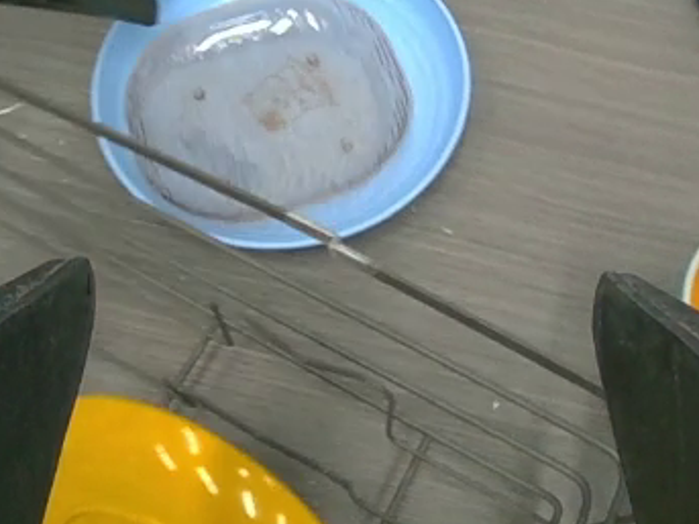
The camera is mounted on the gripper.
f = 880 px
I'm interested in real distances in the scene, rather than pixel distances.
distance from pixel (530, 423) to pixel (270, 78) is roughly 0.23 metres
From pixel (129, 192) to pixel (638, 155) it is 0.27 metres.
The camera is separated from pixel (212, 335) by 0.43 metres.
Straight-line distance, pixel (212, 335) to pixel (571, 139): 0.22 metres.
